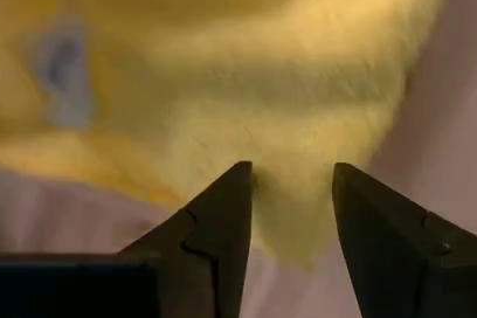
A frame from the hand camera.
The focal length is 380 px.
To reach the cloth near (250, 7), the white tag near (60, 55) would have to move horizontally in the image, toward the right.
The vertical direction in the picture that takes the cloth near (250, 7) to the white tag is down.
